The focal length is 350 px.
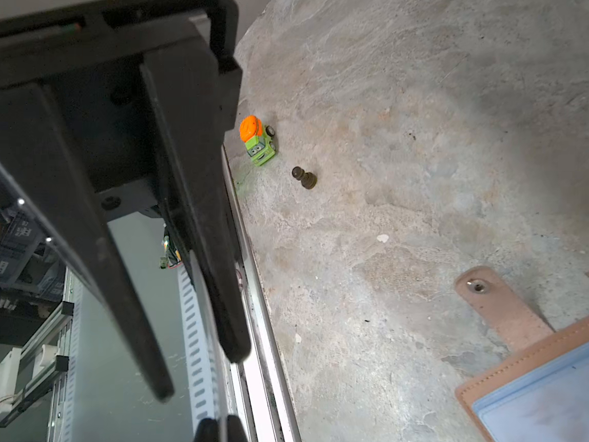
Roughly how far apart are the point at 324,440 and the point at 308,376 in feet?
0.153

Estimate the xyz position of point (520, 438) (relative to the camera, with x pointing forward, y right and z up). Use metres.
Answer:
(0.224, 0.122, -0.114)

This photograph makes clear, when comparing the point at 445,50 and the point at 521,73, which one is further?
the point at 445,50

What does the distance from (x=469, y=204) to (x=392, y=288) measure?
7.7 centimetres

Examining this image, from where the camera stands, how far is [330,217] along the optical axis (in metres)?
0.352

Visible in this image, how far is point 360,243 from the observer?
0.323 metres

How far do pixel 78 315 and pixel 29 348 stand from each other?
0.805 ft

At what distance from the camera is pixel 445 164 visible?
0.303m

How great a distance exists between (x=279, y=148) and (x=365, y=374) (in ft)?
0.832

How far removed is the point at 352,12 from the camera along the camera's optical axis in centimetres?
42.8

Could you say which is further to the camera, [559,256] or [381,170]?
[381,170]

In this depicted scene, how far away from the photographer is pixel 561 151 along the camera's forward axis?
0.264 metres

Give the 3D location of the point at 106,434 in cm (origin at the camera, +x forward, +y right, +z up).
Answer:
(45.8, -27.9, -29.9)

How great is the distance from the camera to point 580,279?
0.774 ft

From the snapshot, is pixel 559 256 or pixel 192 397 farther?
pixel 192 397

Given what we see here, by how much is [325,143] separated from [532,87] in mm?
165

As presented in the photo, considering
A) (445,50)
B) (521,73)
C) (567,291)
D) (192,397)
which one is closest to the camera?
(567,291)

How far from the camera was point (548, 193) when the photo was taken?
0.849 ft

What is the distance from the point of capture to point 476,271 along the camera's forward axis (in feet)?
0.864

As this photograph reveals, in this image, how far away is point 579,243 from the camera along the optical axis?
242 mm

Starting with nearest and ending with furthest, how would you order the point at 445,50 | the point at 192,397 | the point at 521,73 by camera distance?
the point at 521,73 → the point at 445,50 → the point at 192,397

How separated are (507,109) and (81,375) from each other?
69.6 centimetres

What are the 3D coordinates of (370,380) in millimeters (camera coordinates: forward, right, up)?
(280, 54, -114)
